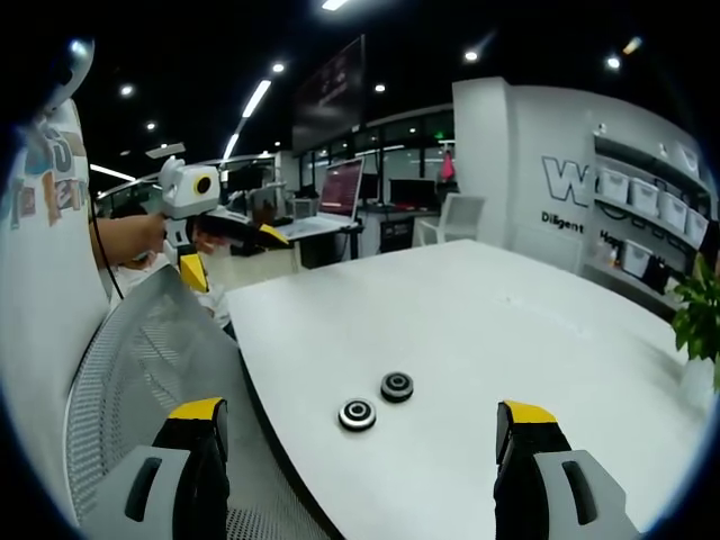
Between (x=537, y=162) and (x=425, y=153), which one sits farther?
(x=425, y=153)

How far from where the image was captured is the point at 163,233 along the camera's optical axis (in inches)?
8.57

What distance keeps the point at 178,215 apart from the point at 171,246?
0.156 ft

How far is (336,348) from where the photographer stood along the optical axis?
37.7cm

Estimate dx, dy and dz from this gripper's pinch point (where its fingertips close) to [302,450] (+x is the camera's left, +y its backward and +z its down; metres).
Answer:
(0.070, -0.081, 0.116)

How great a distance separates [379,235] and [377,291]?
1618 millimetres

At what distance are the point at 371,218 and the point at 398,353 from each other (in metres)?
1.884

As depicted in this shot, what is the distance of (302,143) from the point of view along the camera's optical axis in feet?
2.706

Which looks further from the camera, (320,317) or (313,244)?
(313,244)

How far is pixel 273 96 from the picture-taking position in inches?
92.37

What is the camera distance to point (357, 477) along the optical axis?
0.180 meters

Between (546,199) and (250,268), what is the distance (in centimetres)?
347.1

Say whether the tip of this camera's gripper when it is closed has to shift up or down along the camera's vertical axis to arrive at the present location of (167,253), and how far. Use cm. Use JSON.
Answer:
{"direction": "up", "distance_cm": 9.9}

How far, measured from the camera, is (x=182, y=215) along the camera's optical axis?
0.743 feet

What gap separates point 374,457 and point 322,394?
11.2cm

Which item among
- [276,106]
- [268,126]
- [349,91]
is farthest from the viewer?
[268,126]

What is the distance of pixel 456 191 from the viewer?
2266 millimetres

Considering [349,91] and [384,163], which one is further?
[384,163]

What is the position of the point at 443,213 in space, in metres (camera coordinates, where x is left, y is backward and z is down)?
(-0.649, -1.777, -0.583)

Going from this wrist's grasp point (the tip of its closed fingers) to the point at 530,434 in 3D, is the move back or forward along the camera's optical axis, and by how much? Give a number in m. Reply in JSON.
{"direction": "back", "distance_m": 0.065}

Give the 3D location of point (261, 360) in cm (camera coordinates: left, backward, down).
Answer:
(16.0, -33.9, 11.8)

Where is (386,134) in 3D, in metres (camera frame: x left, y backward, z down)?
(-0.401, -3.482, -2.598)

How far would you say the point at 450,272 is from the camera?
71.2 centimetres

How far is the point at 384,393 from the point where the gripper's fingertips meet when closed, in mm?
171

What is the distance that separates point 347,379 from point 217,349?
0.203 meters

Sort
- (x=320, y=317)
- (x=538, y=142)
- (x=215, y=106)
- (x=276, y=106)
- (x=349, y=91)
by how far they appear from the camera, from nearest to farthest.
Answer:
1. (x=320, y=317)
2. (x=349, y=91)
3. (x=538, y=142)
4. (x=215, y=106)
5. (x=276, y=106)

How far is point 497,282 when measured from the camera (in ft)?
2.124
